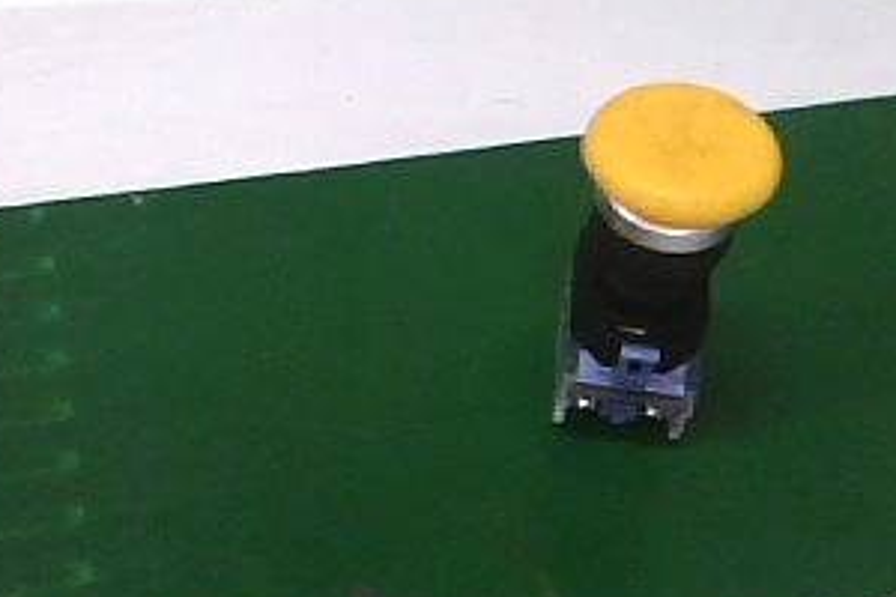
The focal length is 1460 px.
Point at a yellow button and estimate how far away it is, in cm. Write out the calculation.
Location: (679, 153)
Edge pixels: (583, 156), (781, 156)
Apparent size = 781 − 583 = 198 px
True size ≈ 3.6 cm
Depth = focal length × true size / apparent size = 1460 × 3.6 / 198 = 26.5 cm
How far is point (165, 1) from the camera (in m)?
0.53
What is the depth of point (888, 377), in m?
0.34
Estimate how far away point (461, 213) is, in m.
0.37
